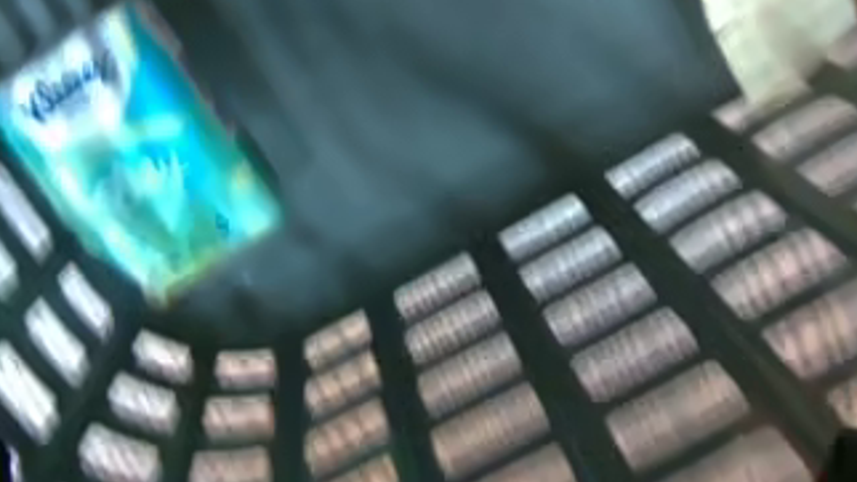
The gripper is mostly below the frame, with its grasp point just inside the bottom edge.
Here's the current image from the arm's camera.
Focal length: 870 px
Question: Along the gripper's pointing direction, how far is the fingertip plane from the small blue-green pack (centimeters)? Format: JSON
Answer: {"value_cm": 14.2}

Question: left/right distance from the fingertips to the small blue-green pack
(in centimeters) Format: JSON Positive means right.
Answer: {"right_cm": -8.1}

